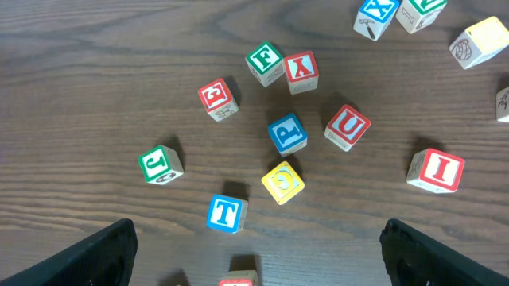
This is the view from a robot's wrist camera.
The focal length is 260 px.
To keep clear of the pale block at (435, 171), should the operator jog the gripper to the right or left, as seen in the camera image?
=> Left
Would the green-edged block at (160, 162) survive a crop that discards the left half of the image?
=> No
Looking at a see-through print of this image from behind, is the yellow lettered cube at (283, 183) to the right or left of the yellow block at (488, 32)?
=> Right
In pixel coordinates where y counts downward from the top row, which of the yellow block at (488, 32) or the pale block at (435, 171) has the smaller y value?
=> The yellow block
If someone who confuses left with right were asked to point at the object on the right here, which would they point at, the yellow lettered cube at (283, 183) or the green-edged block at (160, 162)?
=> The green-edged block
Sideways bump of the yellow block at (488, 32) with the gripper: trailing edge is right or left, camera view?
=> Left
